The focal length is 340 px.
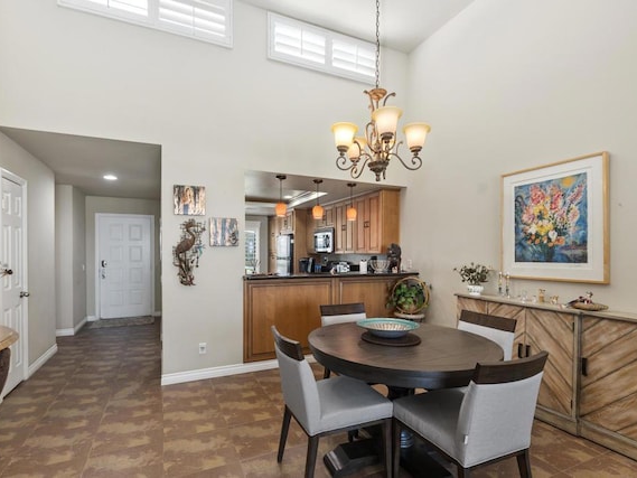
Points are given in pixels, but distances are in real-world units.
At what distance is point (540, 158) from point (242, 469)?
3553 mm

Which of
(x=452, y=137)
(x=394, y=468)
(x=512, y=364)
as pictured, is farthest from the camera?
(x=452, y=137)

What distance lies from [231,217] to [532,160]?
309cm

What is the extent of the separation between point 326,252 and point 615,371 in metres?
4.69

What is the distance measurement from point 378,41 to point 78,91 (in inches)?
142

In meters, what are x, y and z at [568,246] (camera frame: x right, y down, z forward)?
(2.14, 0.07, 2.97)

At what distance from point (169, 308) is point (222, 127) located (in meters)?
2.04

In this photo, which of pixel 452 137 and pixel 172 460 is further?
pixel 452 137

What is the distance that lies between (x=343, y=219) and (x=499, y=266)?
2.97 meters

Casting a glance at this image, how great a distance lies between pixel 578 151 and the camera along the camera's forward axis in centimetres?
293

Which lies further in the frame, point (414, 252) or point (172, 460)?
point (414, 252)

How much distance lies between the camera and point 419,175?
4.67m

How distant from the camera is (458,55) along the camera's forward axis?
4107 millimetres

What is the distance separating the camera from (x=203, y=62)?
3581 mm

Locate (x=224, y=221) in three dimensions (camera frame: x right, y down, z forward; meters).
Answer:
(-1.05, -0.20, 3.68)

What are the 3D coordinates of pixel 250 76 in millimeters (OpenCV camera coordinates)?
(-791, -1867, 3831)

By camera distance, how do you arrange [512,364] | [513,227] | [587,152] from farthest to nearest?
[513,227] > [587,152] > [512,364]

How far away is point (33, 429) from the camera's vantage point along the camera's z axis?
2.53 meters

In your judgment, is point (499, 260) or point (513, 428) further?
point (499, 260)

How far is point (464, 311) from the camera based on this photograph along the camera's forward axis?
2863 mm

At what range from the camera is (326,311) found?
2.97 meters

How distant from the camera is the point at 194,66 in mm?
3537

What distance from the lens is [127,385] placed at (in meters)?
3.37
